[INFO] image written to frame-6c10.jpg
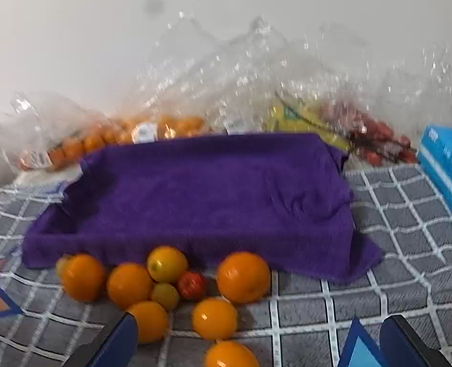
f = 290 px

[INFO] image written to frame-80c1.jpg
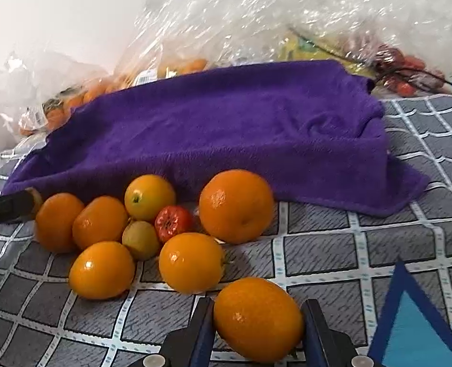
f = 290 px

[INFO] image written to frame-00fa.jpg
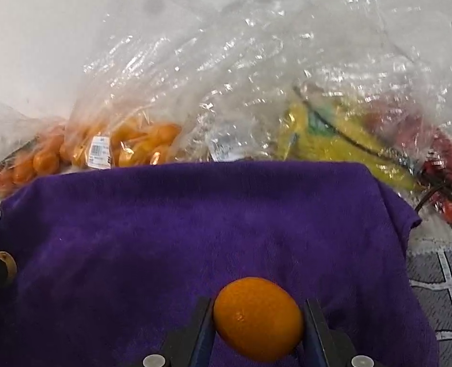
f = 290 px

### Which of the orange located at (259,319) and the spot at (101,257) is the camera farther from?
Probably the spot at (101,257).

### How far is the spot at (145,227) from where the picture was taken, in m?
Close to 0.234 m.

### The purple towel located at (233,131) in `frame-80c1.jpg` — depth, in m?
It's about 0.271 m away.

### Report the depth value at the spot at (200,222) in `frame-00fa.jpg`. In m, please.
It's roughly 0.227 m from the lens.

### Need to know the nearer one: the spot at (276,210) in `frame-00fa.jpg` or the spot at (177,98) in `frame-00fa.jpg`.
The spot at (276,210) in `frame-00fa.jpg` is closest.

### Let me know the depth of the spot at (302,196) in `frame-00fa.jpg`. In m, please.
It's about 0.216 m away.

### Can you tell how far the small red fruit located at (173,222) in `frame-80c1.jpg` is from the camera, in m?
It's roughly 0.168 m from the lens.

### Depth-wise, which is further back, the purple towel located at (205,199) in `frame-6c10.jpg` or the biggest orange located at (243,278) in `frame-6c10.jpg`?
the purple towel

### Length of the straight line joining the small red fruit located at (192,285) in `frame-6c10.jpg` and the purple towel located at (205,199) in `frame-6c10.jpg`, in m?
It's about 0.136 m.

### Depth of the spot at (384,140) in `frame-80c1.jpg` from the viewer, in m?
Depth: 0.161 m.

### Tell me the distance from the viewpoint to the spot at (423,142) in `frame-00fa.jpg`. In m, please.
Its depth is about 0.197 m.

